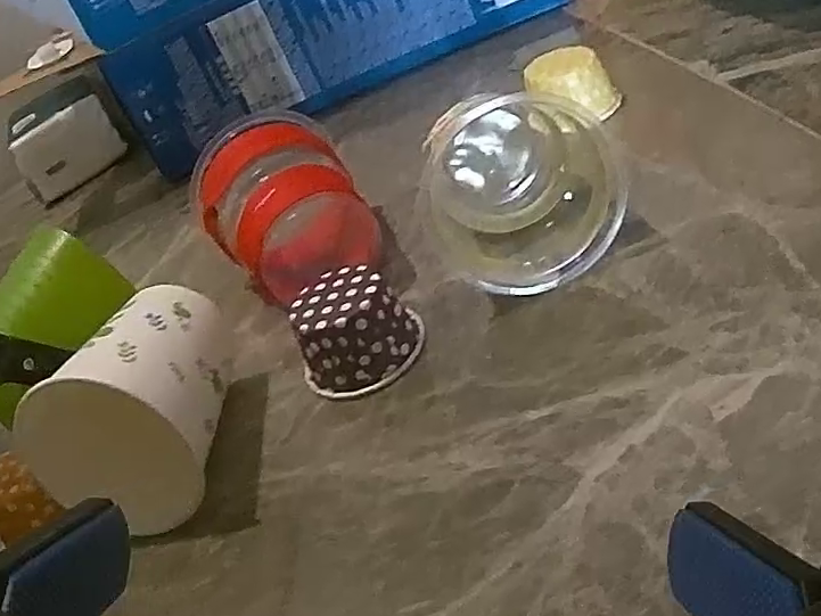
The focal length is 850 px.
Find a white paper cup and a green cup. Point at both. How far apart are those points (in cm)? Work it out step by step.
White paper cup: at (122, 423), depth ≈ 27.6 cm
Green cup: at (58, 294), depth ≈ 35.0 cm
Offset across the image ≈ 7.0 cm
Depth offset = 35.0 − 27.6 = 7.4 cm
Straight-line distance = √(offset across the image² + depth offset²) = √(7.0² + 7.4²) = 10.2 cm
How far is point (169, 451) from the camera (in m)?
0.28
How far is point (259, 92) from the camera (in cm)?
55.3
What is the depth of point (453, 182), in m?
0.31
